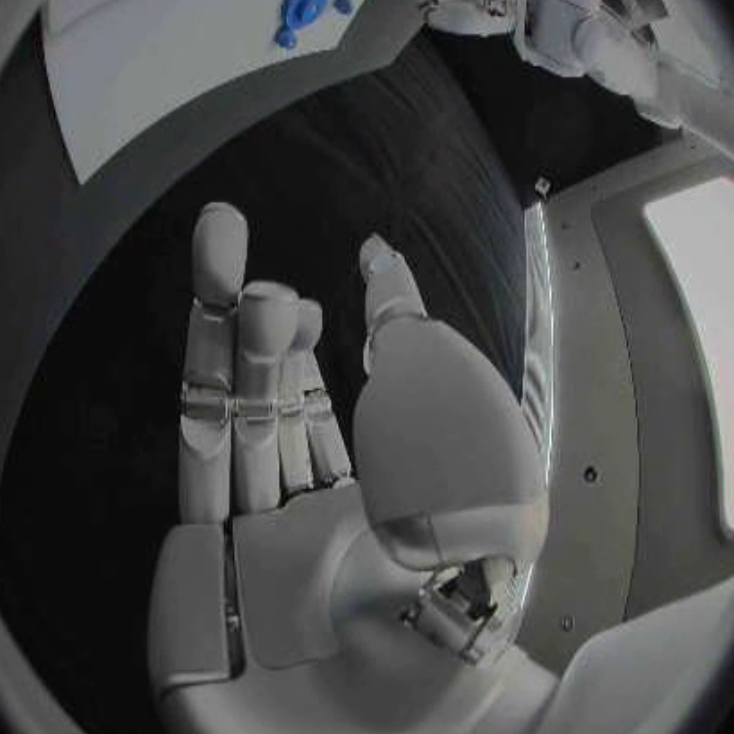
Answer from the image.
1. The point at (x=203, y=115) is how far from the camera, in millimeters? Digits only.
163
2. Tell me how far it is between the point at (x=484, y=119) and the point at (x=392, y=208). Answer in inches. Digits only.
88.1
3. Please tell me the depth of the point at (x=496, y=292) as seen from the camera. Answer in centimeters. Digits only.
141.2
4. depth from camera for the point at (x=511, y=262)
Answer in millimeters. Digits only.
1662
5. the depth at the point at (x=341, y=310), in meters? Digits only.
0.678
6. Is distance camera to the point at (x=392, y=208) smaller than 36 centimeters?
no
